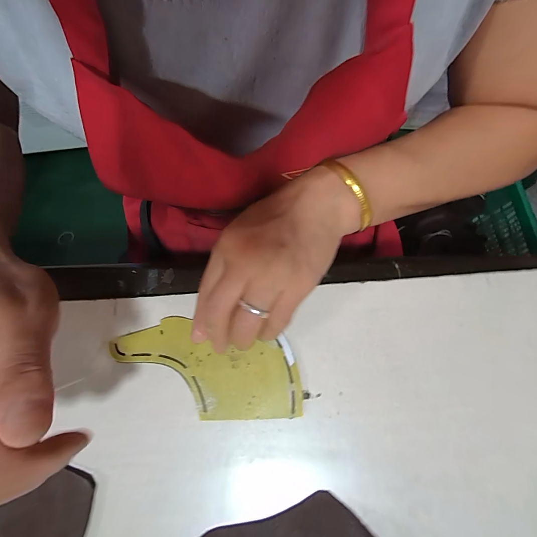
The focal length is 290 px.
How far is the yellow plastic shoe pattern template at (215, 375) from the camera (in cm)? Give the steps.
Opposite edges: (109, 351), (304, 392)
Actual span ≈ 15.5 cm
Span in pixels = √((304 - 109)² + (392 - 351)²) = 199 px
Depth = focal length · actual span / span in pixels = 290 · 15.5 / 199 = 22.6 cm
